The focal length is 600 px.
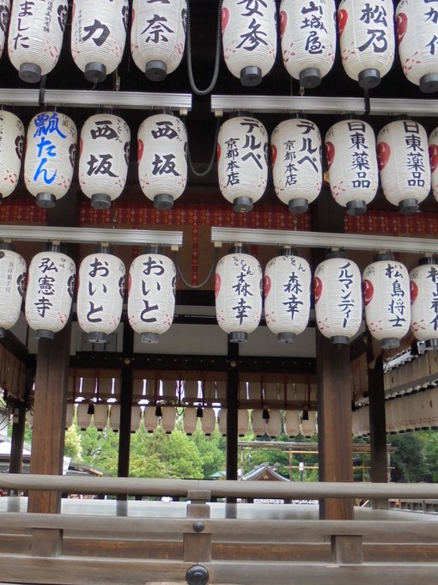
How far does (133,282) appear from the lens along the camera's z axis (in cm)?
486

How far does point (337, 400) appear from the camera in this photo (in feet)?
16.4

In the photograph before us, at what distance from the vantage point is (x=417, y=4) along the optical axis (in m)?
4.74

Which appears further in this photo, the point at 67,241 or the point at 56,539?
the point at 67,241

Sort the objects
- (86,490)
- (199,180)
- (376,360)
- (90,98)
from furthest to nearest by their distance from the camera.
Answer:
(376,360), (199,180), (90,98), (86,490)

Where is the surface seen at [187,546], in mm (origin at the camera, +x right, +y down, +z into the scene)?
(-211, 1728, 3950)

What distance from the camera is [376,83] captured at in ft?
15.1

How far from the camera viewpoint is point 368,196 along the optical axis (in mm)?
4821

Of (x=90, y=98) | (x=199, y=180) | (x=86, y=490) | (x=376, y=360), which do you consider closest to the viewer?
(x=86, y=490)

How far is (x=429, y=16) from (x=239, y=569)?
4.20 meters

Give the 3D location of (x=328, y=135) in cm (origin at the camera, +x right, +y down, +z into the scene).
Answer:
(89, -128, 509)

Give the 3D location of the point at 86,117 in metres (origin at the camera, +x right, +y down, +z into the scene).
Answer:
(-1.30, -1.70, 5.87)

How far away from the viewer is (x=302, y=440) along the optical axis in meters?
32.1

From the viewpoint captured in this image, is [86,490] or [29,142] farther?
[29,142]

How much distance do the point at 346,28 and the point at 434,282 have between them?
6.78 ft

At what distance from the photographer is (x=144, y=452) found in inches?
1417

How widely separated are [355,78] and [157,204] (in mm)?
1753

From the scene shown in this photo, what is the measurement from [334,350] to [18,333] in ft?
23.8

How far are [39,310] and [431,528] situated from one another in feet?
10.7

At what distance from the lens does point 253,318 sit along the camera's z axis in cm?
488

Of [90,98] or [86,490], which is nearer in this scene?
[86,490]

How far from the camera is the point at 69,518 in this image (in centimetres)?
396

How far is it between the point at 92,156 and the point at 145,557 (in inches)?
122
